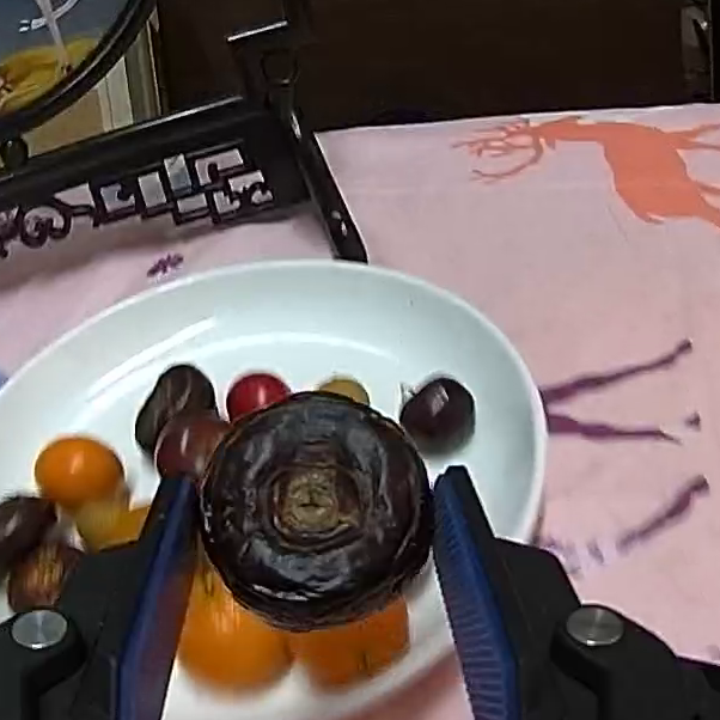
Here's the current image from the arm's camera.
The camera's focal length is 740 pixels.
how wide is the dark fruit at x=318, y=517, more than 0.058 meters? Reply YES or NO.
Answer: NO
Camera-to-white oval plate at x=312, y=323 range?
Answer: Around 0.370 meters.
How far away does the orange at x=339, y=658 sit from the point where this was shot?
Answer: I'd estimate 0.203 meters.
